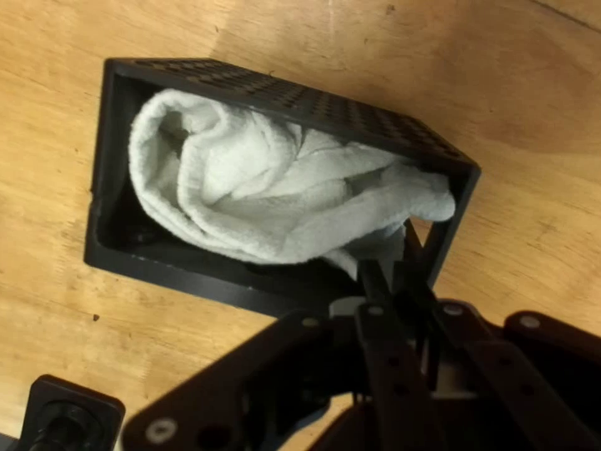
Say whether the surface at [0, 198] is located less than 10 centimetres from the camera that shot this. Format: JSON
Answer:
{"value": false}
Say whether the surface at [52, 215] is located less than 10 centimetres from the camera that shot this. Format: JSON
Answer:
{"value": false}
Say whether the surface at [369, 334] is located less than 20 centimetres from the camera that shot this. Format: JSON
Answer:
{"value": true}
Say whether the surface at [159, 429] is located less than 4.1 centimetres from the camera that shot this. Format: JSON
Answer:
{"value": false}
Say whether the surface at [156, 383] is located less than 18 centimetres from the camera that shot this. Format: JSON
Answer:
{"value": false}
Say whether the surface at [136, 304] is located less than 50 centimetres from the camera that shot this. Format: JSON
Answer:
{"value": true}
